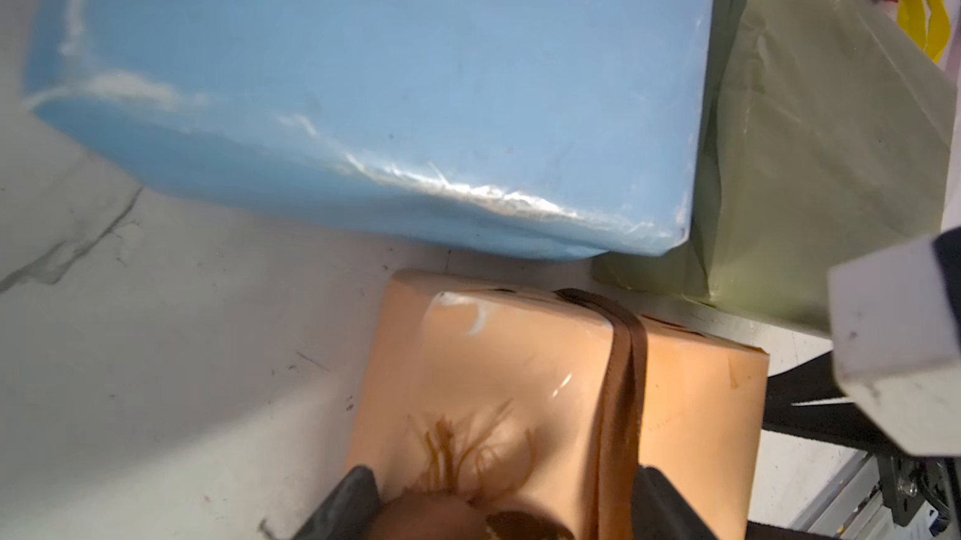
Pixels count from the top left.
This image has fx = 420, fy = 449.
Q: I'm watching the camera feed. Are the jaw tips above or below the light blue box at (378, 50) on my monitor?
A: below
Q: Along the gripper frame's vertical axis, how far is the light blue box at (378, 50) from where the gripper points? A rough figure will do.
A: 8 cm up
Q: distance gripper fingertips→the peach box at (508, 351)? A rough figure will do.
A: 3 cm
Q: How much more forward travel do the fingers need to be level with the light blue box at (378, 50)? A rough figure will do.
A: 2 cm
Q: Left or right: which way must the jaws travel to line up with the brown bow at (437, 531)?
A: left
